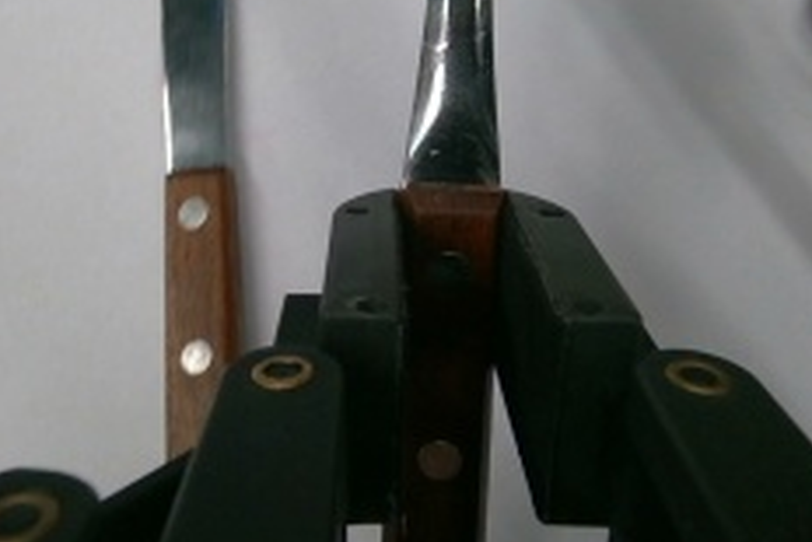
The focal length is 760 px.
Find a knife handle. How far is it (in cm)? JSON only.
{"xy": [204, 316], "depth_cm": 14.3}
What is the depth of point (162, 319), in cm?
15.3
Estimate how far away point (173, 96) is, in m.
0.16
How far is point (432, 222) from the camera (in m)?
0.09
